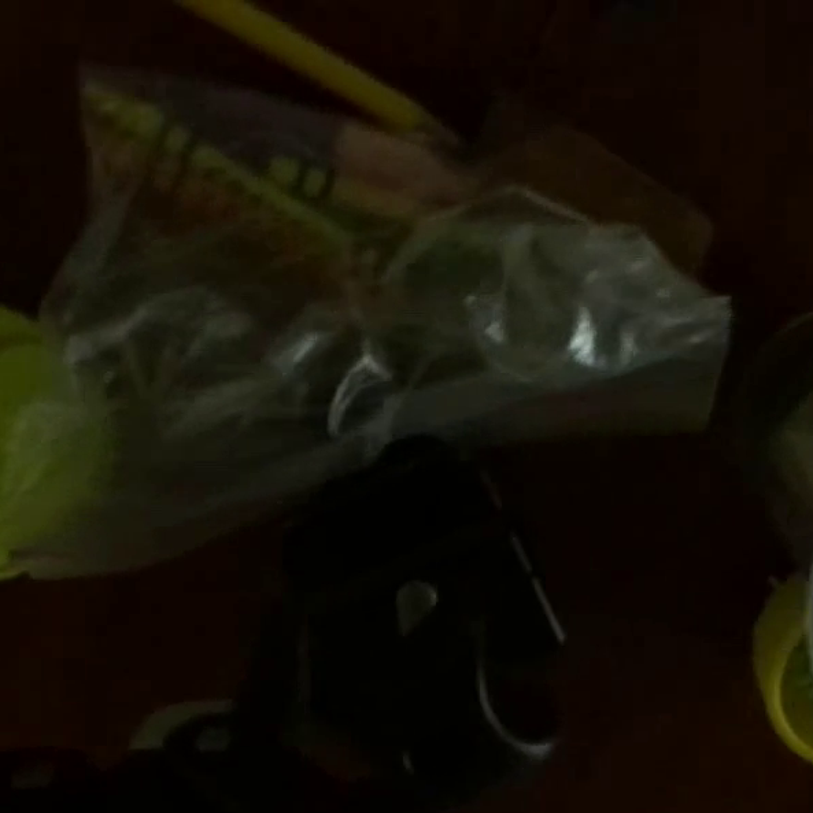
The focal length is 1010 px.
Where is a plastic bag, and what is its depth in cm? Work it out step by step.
Pixel: (321, 299)
Edge pixels: (44, 322), (715, 382)
Apparent span = √((715 - 44)² + (382 - 322)²) = 674 px
Actual span ≈ 14.8 cm
Depth = focal length × actual span / apparent span = 1010 × 14.8 / 674 = 22.2 cm
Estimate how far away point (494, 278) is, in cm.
19.5
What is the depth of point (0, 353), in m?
0.22
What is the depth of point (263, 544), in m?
0.28
